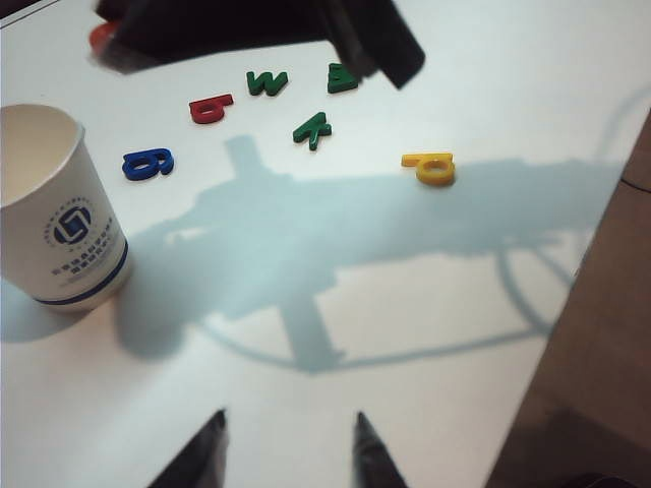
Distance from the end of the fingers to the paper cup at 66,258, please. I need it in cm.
The paper cup at 66,258 is 16 cm away.
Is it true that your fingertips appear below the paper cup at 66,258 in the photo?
Yes.
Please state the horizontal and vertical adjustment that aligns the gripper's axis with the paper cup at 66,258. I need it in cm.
You'd move 11 cm to the left and 3 cm down.
